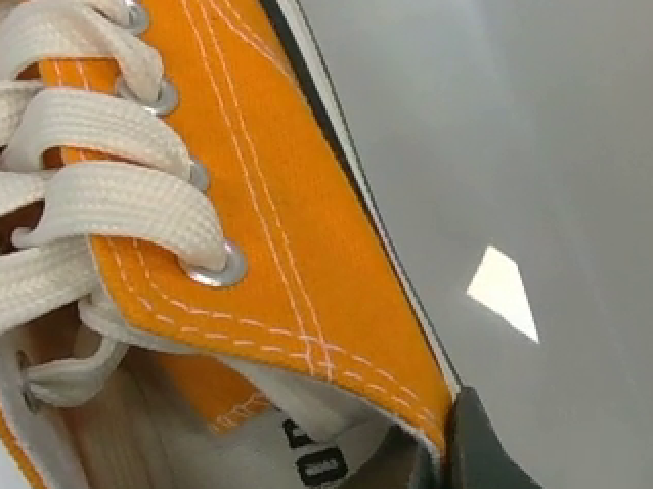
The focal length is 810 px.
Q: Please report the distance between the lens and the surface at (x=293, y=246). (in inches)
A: Approximately 4.9 inches
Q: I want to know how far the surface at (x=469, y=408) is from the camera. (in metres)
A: Approximately 0.128 metres
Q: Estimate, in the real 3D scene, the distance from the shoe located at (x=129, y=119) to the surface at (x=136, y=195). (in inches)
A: Approximately 0.6 inches
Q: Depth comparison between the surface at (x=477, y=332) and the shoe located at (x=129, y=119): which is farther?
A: The surface at (x=477, y=332)
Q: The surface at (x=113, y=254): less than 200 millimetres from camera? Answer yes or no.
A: Yes
